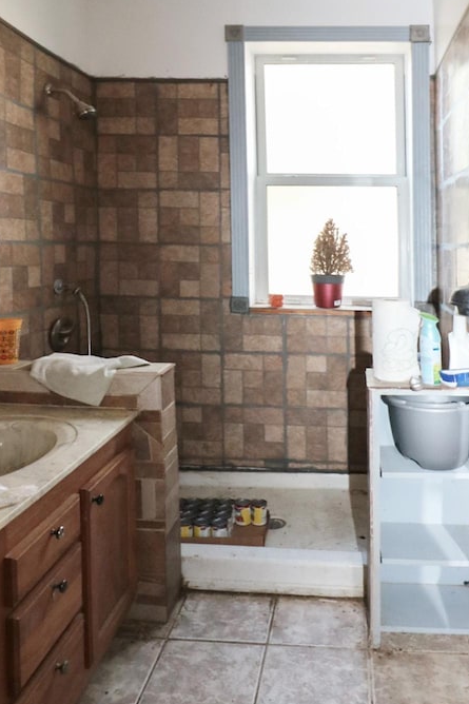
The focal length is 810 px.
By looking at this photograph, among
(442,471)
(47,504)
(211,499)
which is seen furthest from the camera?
(211,499)

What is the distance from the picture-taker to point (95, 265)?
420cm

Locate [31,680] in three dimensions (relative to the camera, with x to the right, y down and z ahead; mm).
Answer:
(-479, 773, 1870)

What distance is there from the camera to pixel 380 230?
4254mm

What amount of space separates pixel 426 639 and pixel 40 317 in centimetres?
205

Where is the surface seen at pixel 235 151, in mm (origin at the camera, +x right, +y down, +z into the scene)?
(5, -991, 4085)

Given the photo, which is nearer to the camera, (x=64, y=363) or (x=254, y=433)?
(x=64, y=363)

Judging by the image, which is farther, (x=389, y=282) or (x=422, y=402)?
(x=389, y=282)

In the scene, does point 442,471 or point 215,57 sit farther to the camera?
point 215,57

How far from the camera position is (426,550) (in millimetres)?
2746

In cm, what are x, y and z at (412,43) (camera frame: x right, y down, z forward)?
(86, -148, 401)

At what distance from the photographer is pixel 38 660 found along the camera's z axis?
191 cm

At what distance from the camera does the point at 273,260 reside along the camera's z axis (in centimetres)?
433

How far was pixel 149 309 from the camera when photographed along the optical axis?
4.21 metres

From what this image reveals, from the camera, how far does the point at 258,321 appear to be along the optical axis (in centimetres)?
416

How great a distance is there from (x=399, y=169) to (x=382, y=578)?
2164mm

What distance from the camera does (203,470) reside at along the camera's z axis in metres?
4.26

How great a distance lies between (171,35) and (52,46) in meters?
0.69

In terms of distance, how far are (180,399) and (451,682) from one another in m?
2.15

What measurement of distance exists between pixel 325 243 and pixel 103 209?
3.74 feet

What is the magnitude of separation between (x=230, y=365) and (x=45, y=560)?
2.31 m

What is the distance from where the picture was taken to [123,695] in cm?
241

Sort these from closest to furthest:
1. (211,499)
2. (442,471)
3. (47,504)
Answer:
1. (47,504)
2. (442,471)
3. (211,499)
